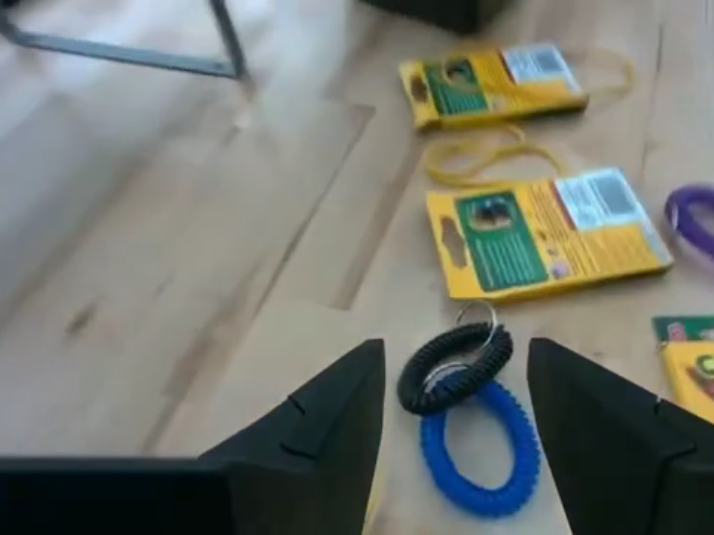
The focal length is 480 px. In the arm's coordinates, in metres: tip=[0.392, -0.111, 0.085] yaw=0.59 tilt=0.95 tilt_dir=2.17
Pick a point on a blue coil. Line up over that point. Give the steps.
Blue coil: pixel (487, 503)
Where the gripper would land: (445, 457)
Error right in the picture ~ 0.016 m
Error up in the picture ~ -0.016 m
Picture right, in the arm's axes = (cos(yaw), sin(yaw)) = (cos(0.59), sin(0.59)) = (0.831, 0.556)
Picture up, in the arm's axes = (-sin(yaw), cos(yaw)) = (-0.556, 0.831)
Move = error right * picture right + error up * picture up = 0.016 * (0.831, 0.556) + (-0.016) * (-0.556, 0.831) = (0.022, -0.004) m
Goal = tip + move = (0.392, -0.111) + (0.022, -0.004) = (0.414, -0.115) m
Distance to move = sqrt(0.022**2 + (-0.004)**2) = 0.022 m
Lined up to begin with (within 0.02 m)? 0.022 >= 0.02, so no
